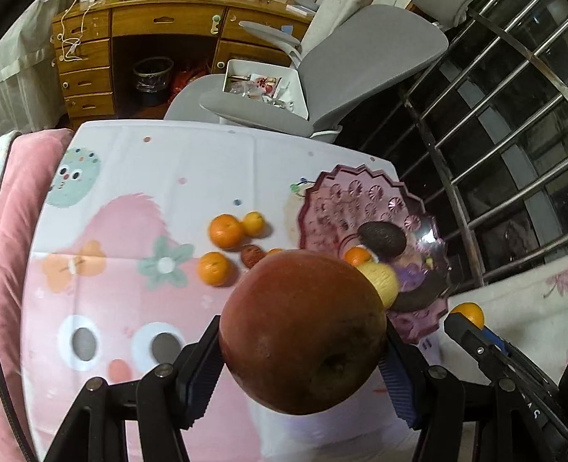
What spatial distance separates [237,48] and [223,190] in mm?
860

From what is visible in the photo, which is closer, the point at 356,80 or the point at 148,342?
the point at 148,342

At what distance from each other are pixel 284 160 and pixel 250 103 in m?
0.140

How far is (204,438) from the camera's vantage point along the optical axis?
21.5cm

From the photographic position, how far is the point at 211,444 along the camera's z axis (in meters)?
0.214

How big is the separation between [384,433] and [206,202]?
1.424 ft

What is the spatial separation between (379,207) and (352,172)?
0.085 metres

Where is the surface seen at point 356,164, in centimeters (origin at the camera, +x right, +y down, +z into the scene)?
(14.5, -13.8, 49.7)

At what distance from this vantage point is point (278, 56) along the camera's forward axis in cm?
90.0

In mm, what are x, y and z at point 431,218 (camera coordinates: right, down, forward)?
(256, -28, 399)

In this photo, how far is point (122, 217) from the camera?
30.3cm

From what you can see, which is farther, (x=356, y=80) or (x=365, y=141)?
(x=365, y=141)

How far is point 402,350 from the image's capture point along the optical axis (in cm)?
7.9

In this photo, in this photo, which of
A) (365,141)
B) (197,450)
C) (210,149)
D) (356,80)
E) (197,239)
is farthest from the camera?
(365,141)

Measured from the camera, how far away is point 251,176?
1.308 ft

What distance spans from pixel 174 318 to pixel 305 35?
98.1 cm

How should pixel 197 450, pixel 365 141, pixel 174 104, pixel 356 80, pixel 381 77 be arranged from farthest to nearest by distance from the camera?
pixel 365 141 → pixel 174 104 → pixel 356 80 → pixel 381 77 → pixel 197 450

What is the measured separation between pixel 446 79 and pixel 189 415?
31.94 inches

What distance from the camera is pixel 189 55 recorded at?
3.771 feet

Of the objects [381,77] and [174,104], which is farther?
[174,104]

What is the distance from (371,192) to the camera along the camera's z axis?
16.08 inches

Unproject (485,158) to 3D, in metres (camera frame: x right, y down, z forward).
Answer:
(0.427, -0.169, 0.412)

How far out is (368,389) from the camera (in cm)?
30.1
